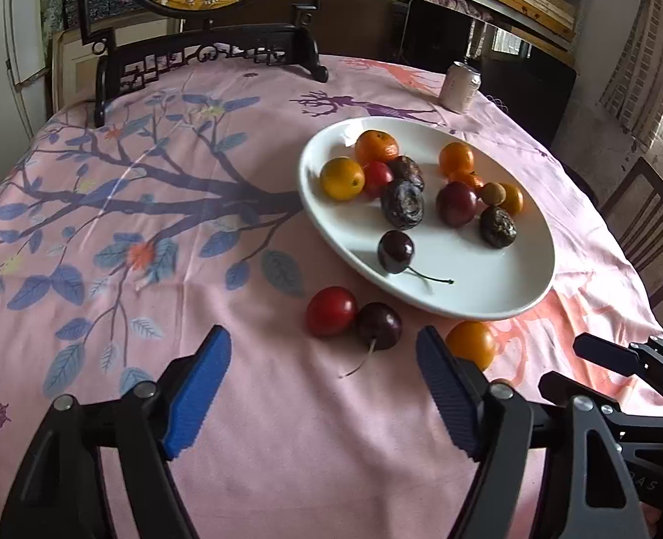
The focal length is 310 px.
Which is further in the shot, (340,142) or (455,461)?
(340,142)

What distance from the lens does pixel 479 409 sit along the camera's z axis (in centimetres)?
7.1

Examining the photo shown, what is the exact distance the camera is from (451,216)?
10.01 inches

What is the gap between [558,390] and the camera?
12.7cm

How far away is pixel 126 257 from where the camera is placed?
19.7 cm

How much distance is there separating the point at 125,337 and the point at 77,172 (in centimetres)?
22.7

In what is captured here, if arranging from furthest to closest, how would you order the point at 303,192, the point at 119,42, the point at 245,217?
the point at 119,42 → the point at 245,217 → the point at 303,192

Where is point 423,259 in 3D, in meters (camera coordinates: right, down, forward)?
(0.073, -0.008, 0.238)

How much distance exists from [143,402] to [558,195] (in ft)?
1.687

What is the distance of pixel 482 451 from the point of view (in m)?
0.061

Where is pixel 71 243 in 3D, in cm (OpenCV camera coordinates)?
(-22.0, -1.8, 19.2)

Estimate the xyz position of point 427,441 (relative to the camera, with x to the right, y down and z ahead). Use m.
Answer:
(0.058, 0.104, 0.159)

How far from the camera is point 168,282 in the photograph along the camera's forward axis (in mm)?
191

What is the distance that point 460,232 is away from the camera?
26.5cm

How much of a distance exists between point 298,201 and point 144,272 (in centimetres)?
13.8

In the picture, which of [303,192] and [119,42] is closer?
[303,192]

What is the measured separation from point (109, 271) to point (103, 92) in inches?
12.32

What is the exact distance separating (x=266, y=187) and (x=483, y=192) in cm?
20.5

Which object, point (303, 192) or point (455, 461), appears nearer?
point (455, 461)

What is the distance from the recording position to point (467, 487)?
0.141m

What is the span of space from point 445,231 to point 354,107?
0.242 metres

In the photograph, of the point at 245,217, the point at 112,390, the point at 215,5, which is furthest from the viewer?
the point at 215,5

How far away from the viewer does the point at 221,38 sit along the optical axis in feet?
1.204
